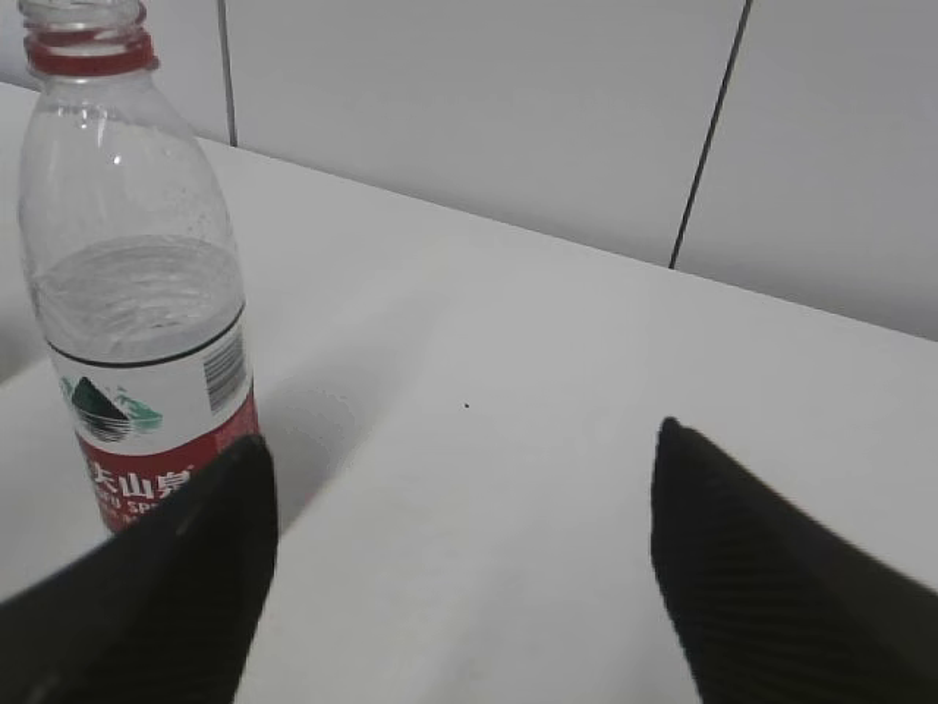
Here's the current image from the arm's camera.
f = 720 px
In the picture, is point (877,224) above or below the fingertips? above
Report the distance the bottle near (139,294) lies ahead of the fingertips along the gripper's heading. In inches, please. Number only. 4.2
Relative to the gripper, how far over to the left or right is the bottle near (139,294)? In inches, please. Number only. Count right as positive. -3.8
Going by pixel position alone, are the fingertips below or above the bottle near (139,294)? below
